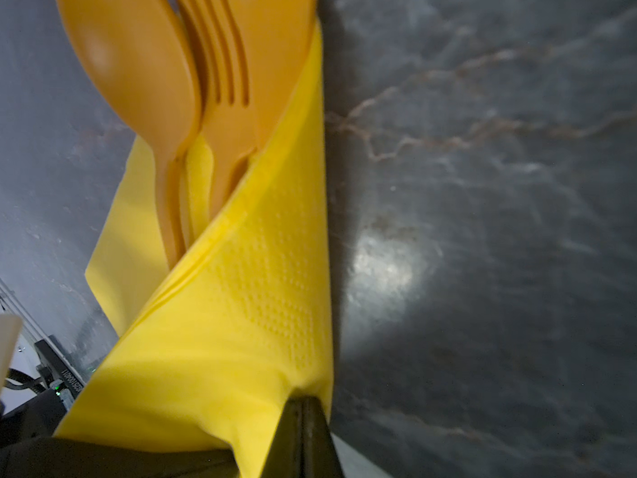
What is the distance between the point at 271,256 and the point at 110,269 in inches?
5.01

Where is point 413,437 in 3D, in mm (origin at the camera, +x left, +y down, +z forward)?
(-24, 48, 79)

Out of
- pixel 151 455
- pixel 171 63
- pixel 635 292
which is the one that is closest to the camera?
pixel 635 292

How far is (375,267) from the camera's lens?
0.228 feet

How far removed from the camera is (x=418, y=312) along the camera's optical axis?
6.7 centimetres

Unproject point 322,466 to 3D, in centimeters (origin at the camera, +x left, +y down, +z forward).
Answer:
(-0.1, 4.6, 6.6)

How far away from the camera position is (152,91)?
7.4cm

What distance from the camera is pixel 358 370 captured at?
8.2cm

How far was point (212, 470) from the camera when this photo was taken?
5.00 inches

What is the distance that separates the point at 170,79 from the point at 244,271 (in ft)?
0.151

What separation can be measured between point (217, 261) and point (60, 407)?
36.8 centimetres

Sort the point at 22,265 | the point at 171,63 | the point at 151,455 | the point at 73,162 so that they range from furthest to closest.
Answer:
1. the point at 22,265
2. the point at 73,162
3. the point at 151,455
4. the point at 171,63

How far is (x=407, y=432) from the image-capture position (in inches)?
3.13

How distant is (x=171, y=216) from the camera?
9.1 cm

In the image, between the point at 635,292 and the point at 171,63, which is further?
the point at 171,63

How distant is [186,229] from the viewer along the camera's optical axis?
93 mm

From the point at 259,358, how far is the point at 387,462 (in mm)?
45

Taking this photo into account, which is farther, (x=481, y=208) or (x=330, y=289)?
(x=330, y=289)

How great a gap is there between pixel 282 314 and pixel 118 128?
94mm

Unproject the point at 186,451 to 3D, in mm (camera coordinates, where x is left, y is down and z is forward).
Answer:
(57, 86, 128)

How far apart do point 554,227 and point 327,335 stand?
0.053 meters

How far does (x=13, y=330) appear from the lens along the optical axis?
0.224 ft

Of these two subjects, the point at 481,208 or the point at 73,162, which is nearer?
the point at 481,208
